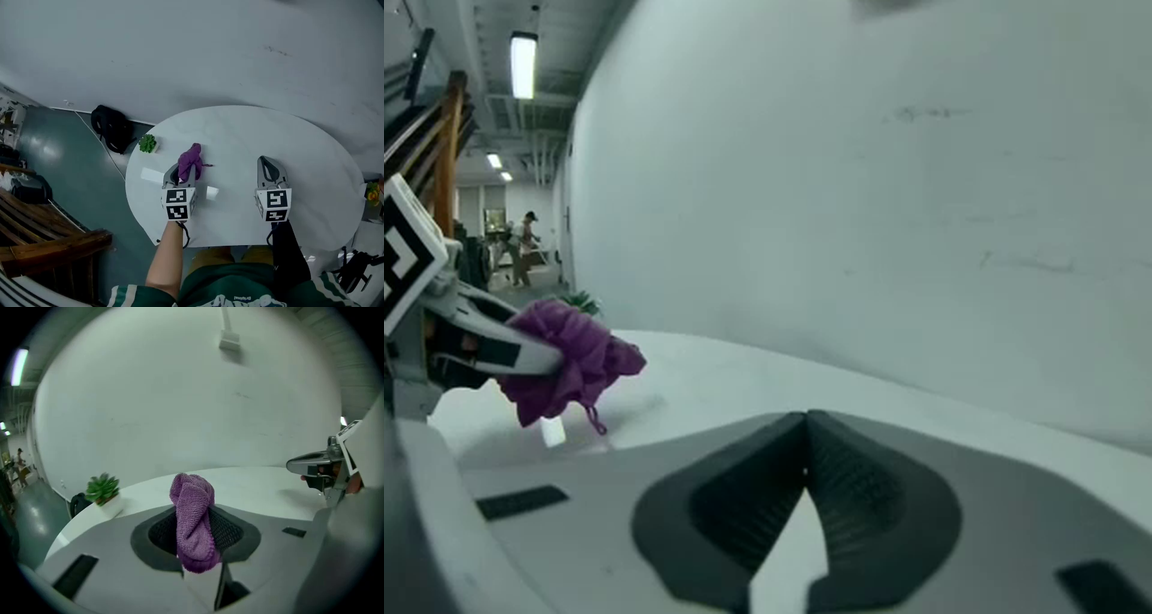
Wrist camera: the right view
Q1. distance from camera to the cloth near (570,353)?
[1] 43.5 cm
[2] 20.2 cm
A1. 2

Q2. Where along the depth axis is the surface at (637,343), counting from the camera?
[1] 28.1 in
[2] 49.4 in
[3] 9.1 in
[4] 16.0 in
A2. 4

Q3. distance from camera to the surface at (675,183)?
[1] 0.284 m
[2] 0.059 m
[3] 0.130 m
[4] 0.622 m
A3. 4

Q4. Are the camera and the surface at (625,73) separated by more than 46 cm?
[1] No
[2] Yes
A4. 2

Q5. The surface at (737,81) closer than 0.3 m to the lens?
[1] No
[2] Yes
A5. 1

